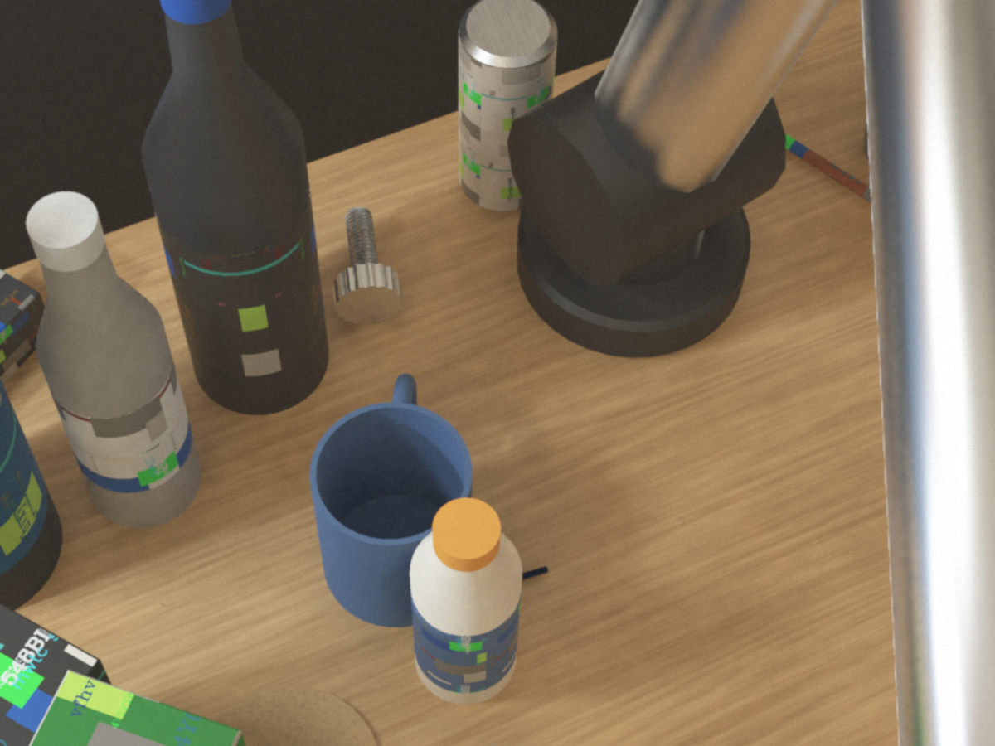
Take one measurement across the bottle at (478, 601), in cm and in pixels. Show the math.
Physical size ~ 5.0 cm
Edges: (411, 601), (520, 601)
Size in the image = 520 - 411 = 109 px
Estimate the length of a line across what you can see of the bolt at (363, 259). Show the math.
Physical size ~ 6.9 cm
Edges: (357, 207), (371, 322)
Size in the image = sqrt((371 - 357)**2 + (322 - 207)**2) = 116 px
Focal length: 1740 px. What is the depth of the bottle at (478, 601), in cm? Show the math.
Distance = focal length * physical size / size in the image = 1740 * 5.0 / 109 = 79.8 cm
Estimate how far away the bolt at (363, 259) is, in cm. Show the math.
Distance = focal length * physical size / size in the image = 1740 * 6.9 / 116 = 103.5 cm
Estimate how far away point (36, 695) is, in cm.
71.1
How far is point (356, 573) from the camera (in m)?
0.844
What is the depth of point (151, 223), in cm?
102.3
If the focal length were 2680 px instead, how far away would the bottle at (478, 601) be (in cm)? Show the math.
Distance = focal length * physical size / size in the image = 2680 * 5.0 / 109 = 122.9 cm
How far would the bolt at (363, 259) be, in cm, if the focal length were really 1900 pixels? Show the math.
Distance = focal length * physical size / size in the image = 1900 * 6.9 / 116 = 113.0 cm
